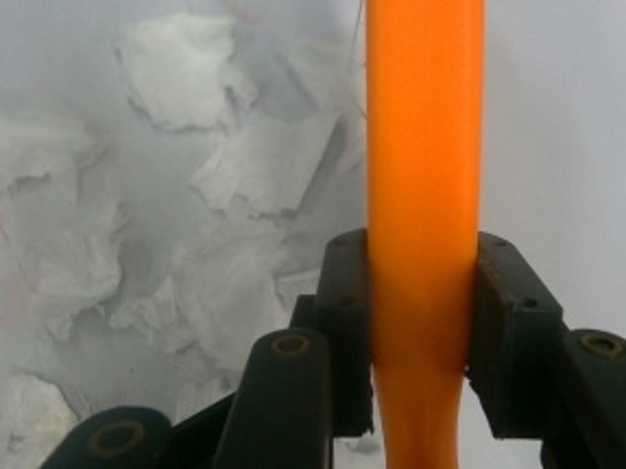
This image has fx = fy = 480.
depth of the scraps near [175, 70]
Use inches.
Roughly 8 in from the viewpoint.
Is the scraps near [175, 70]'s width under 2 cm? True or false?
false
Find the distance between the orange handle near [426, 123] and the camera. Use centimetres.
Depth: 8 cm.
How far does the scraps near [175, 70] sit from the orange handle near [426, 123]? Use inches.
Looks like 6 in.
